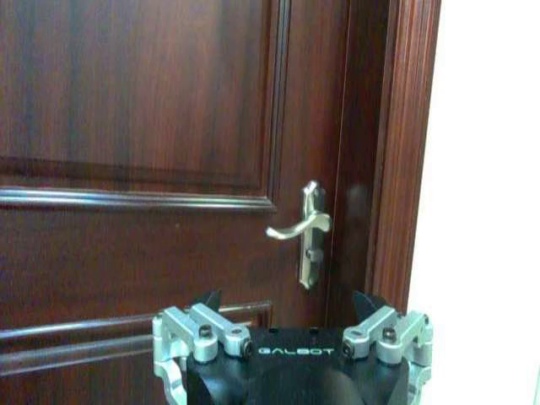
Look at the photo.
From the camera's point of view, how much farther is pixel (254, 125) than the dark wooden door located at (135, 127), in m? Digits only.
=> 0.063
From the camera's point of view, how much farther is pixel (456, 363) than pixel (29, 191), in m? Digits only.
=> 0.200
Estimate, in the real 3D scene, the distance from the dark wooden door located at (135, 127) to pixel (29, 191). Use m. Digits only.
=> 0.140
Estimate how far from the lens pixel (33, 110) is. Use m. Digits only.
=> 0.339
Less than 0.2 m from the camera: is that where pixel (12, 134) is?
=> no
Give the depth of pixel (369, 193) relative to the camera. Use m. Digits only.
=> 0.433
